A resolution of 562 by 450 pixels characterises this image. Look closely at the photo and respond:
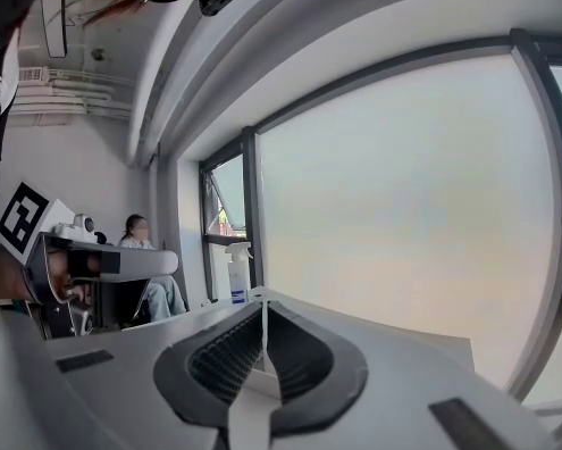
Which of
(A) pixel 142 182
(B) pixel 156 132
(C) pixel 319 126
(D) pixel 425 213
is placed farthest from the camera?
(A) pixel 142 182

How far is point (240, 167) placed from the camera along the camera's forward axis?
4.571 feet

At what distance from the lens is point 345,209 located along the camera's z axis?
81.3 centimetres

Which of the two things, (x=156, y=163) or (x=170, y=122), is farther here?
(x=156, y=163)

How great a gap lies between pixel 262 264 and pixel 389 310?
843 mm

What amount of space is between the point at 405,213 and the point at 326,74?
700 millimetres

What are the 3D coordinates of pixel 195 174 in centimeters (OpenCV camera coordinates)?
(-92.1, -55.1, 168.9)

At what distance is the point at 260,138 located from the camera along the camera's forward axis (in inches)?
45.84

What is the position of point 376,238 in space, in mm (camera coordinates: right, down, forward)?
(430, 59, 724)

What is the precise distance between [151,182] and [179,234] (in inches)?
36.18

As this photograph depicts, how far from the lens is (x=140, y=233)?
46.74 inches

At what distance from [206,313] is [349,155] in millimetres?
901

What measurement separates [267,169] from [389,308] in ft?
3.555

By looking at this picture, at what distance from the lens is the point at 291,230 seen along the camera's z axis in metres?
1.061

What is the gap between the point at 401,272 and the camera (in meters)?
0.657

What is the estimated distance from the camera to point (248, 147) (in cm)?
113.2

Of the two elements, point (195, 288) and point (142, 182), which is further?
point (142, 182)

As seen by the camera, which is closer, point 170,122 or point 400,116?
point 400,116

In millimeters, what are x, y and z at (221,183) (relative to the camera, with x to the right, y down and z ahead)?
(-595, -421, 1645)

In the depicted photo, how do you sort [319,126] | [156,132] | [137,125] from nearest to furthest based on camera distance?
1. [319,126]
2. [137,125]
3. [156,132]

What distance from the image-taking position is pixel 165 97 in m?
0.815

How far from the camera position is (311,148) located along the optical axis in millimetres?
903

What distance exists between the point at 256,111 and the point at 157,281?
5.053 ft
